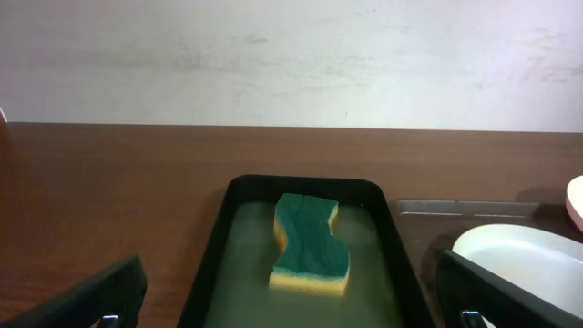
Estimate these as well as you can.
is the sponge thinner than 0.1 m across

yes

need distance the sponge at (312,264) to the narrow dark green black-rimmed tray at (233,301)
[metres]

I'd say 0.077 m.

